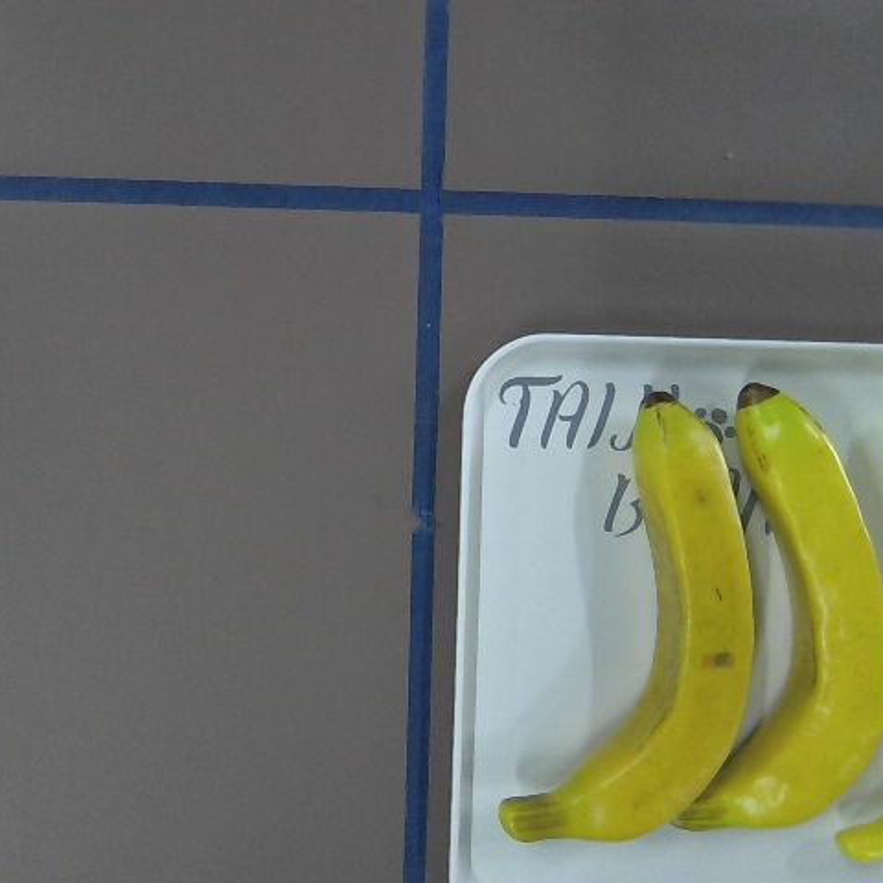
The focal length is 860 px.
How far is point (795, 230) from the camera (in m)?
0.371
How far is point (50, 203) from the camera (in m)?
0.354
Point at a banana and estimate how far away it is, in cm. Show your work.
Position in the image: (674, 744)
Opposite edges: (594, 839), (726, 464)
Apparent span = √((726 - 594)² + (839 - 464)²) = 398 px
True span ≈ 16.3 cm
Distance = focal length · true span / apparent span = 860 · 16.3 / 398 = 35.2 cm
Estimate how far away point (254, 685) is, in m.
0.372
